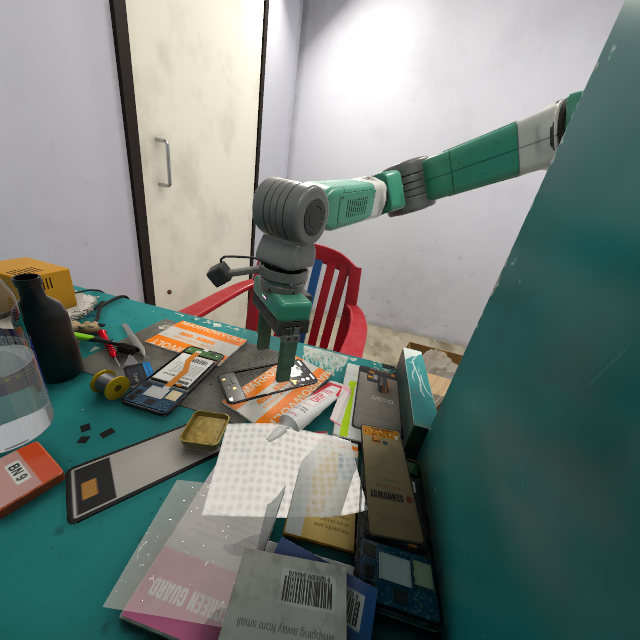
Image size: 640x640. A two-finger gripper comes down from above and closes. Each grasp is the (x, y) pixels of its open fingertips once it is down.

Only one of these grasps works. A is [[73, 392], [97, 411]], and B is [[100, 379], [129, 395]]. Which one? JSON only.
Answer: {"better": "B", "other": "misses"}

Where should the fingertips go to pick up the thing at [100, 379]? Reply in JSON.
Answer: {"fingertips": [[87, 384], [125, 399]]}

